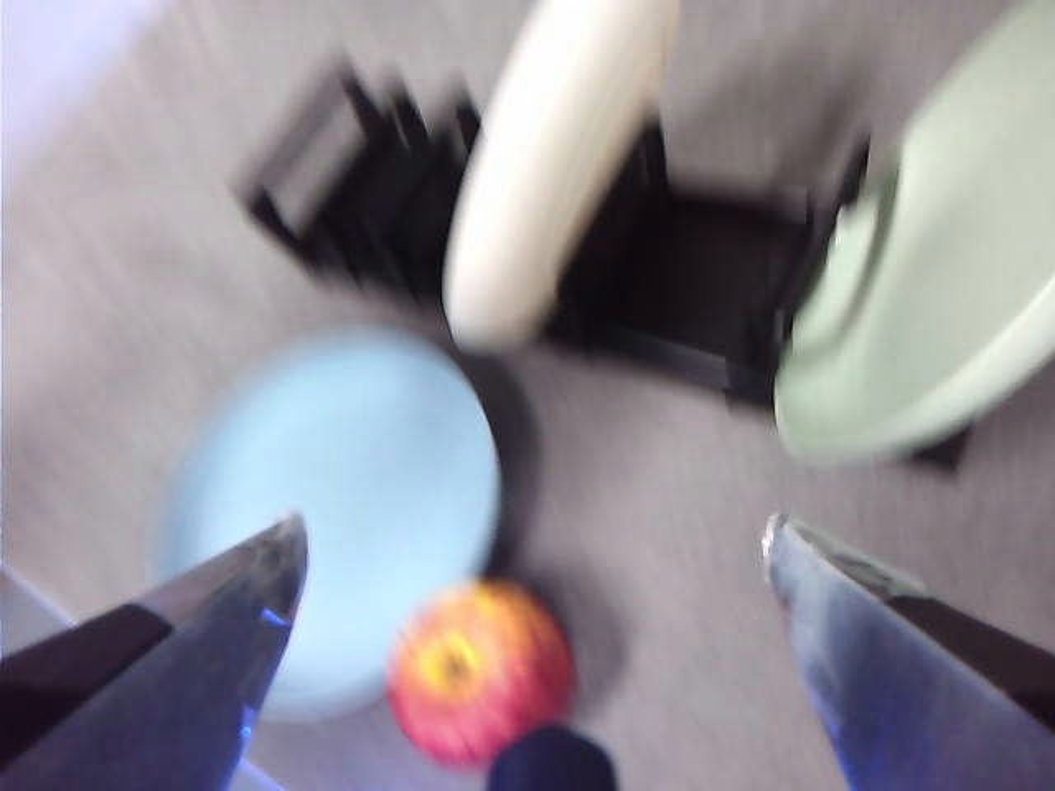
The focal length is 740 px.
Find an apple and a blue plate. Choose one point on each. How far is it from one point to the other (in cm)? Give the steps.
Apple: at (482, 666), depth ≈ 27.6 cm
Blue plate: at (338, 495), depth ≈ 41.0 cm
Offset across the image ≈ 10.0 cm
Depth offset = 41.0 - 27.6 = 13.4 cm
Distance = sqrt(offset across the image^2 + depth offset^2) = sqrt(10.0^2 + 13.4^2) = 16.7 cm
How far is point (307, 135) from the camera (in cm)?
45.7
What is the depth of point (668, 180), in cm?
40.8
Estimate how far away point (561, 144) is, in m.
0.254
